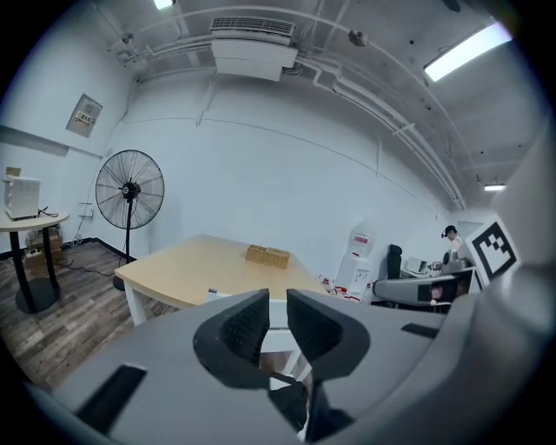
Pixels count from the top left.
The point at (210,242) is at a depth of 44.7 inches.
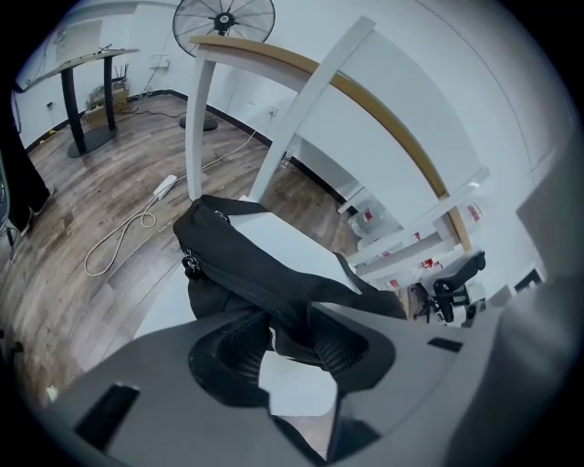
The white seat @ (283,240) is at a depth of 12.8 inches.
